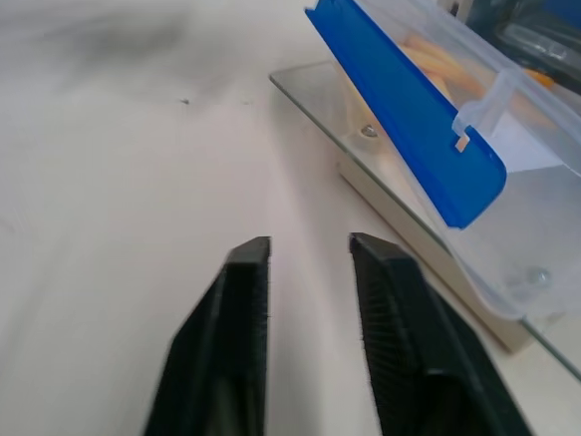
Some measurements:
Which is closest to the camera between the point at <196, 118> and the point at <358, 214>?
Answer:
The point at <358, 214>.
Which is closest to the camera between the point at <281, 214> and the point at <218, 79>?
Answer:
The point at <281, 214>.
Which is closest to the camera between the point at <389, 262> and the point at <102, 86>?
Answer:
The point at <389, 262>.
